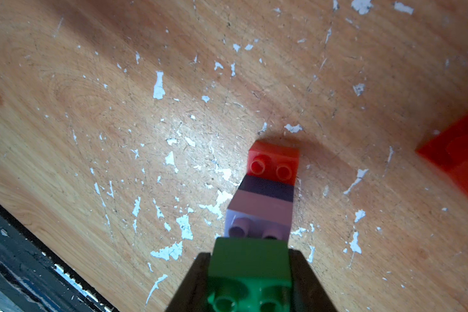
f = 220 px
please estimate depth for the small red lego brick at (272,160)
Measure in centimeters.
about 13.3 cm

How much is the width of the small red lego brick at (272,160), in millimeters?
about 21 mm

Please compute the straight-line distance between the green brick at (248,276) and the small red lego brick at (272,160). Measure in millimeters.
about 72 mm

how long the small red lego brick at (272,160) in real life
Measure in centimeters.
about 3.1 cm

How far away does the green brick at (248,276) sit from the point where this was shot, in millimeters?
about 70 mm

